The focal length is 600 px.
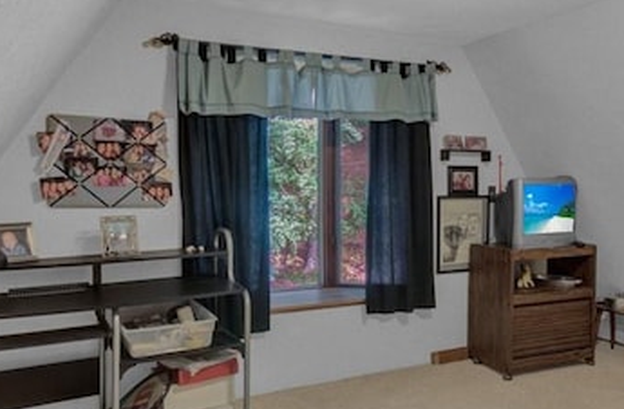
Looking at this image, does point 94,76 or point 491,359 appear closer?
point 94,76

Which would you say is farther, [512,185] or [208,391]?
[512,185]

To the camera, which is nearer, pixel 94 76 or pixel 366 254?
pixel 94 76

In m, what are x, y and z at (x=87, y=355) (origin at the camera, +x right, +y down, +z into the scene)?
(-1.13, 0.77, 3.40)

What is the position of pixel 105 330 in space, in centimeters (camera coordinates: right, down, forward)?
(-86, 53, 282)

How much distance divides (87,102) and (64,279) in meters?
0.90

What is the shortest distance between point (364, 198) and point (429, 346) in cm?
111

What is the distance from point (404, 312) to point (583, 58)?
1.97m

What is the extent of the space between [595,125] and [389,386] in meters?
2.09

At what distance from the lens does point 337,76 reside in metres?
3.68

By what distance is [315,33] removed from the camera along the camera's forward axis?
12.1 ft

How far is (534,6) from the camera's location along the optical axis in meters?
3.17

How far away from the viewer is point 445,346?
13.7 feet

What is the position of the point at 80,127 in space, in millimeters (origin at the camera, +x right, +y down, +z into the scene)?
(-1146, -399, 3262)

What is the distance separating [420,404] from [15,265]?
7.09 feet

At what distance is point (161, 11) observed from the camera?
11.2ft

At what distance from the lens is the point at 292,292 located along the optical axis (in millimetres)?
4050

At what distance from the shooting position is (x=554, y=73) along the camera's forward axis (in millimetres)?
3624

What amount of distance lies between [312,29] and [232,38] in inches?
19.5

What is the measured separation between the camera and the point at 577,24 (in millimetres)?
3221

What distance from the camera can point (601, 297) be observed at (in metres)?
4.21
